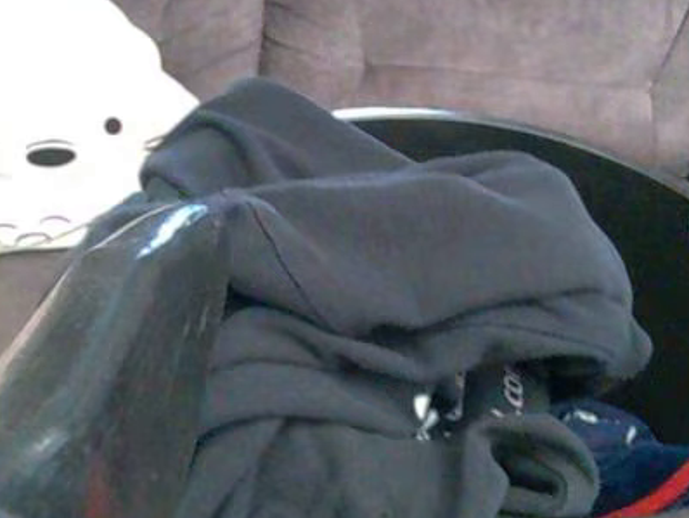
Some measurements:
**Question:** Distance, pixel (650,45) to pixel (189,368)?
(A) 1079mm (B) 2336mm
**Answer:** (A)

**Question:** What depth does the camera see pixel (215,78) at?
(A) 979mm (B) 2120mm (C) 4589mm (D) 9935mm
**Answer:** (A)

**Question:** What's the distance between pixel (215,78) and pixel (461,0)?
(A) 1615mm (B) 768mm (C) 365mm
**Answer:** (C)

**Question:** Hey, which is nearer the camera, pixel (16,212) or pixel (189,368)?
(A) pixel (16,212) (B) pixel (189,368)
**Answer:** (B)

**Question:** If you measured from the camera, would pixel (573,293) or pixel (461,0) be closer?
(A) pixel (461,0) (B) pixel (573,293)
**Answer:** (B)

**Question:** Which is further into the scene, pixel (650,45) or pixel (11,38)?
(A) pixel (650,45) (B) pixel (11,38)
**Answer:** (A)

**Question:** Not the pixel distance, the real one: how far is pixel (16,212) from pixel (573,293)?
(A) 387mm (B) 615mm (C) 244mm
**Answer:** (B)

